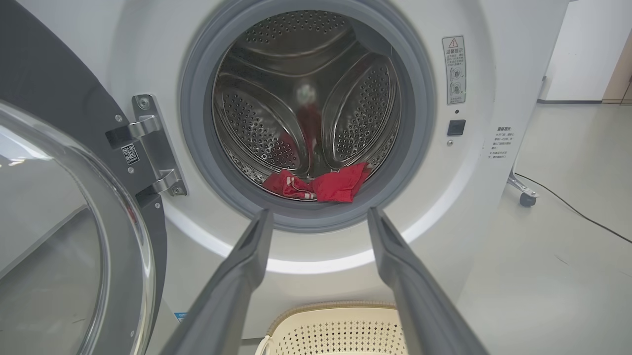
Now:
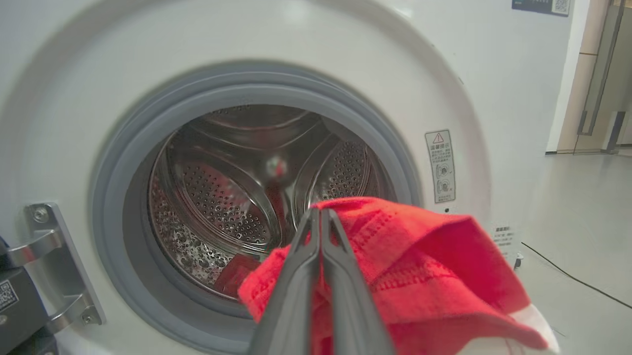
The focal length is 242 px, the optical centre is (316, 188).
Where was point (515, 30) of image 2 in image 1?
out of view
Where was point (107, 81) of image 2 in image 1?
out of view
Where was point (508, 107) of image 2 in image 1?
[517, 15]
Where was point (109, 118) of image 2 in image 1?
[194, 23]
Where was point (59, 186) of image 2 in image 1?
[156, 81]
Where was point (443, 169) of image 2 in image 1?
[456, 73]
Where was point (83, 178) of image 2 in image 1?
[173, 75]
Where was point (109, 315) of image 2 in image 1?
[191, 189]
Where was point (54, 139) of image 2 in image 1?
[152, 42]
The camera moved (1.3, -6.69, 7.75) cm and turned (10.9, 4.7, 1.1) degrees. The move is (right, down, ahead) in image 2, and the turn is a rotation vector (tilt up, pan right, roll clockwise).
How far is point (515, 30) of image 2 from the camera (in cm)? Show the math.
In image 1: out of view, so can't triangulate
Depth ≈ 19.9 cm
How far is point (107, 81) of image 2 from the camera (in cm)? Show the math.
In image 1: out of view, so can't triangulate
Depth ≈ 17.5 cm
